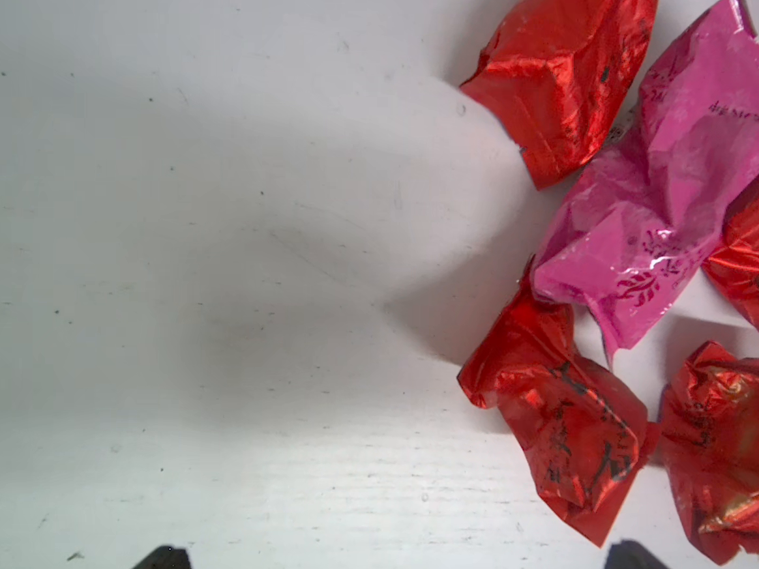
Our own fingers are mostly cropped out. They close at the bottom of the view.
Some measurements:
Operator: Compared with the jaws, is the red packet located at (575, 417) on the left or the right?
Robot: right
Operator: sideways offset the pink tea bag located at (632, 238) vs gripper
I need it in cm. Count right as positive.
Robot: 7.5
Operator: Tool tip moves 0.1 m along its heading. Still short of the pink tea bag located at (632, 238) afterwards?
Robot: No
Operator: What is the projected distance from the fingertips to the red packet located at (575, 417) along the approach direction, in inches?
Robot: 2.2
